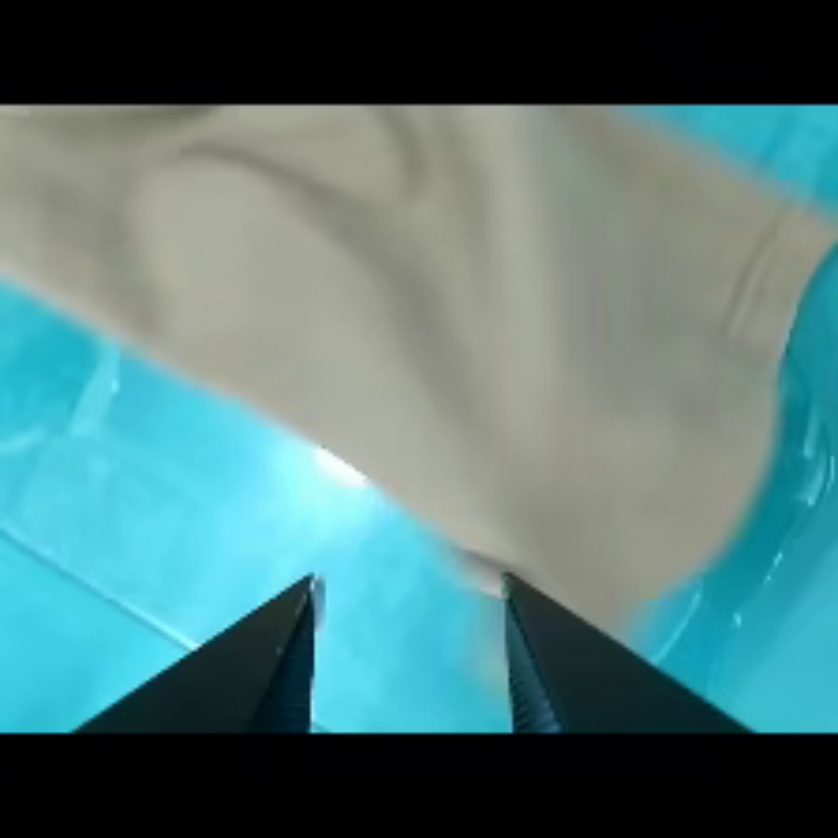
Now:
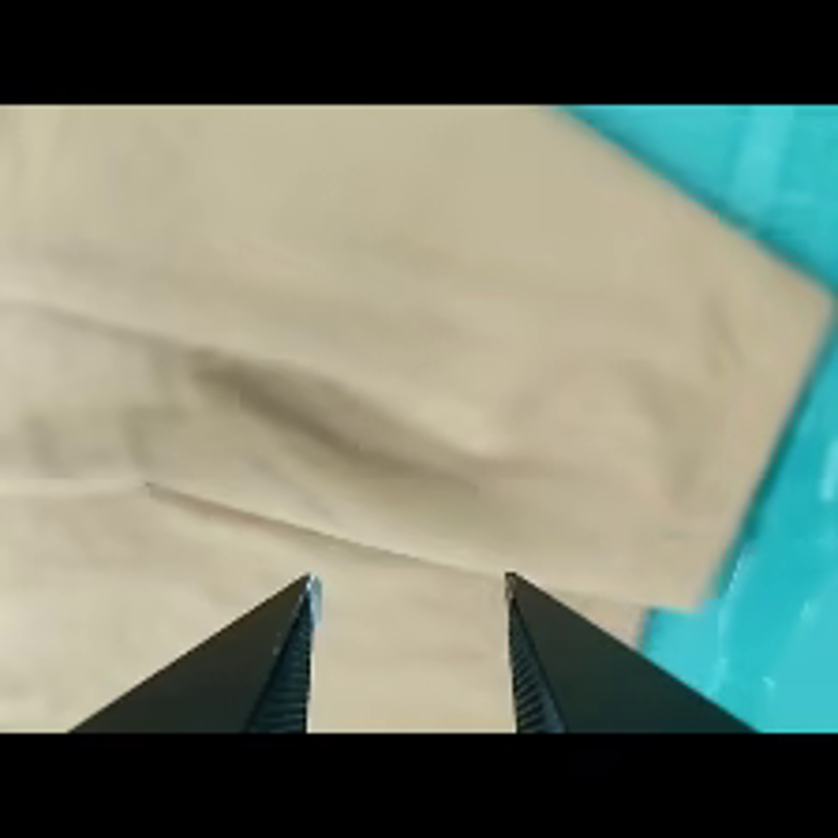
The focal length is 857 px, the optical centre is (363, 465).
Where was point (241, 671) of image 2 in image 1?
on the gripper
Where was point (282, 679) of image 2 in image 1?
on the gripper
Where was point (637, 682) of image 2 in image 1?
on the gripper
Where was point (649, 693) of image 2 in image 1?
on the gripper
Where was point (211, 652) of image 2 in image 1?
on the gripper
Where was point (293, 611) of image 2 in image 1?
on the gripper
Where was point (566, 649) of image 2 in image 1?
on the gripper
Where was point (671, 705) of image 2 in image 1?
on the gripper
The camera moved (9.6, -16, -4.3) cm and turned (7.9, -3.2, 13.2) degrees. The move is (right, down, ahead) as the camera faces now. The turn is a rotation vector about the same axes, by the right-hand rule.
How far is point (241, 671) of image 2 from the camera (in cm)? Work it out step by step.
In image 1: it moves with the camera, so can't triangulate
Depth ≈ 12.3 cm
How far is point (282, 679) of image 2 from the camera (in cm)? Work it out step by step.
In image 1: it moves with the camera, so can't triangulate
Depth ≈ 13.9 cm
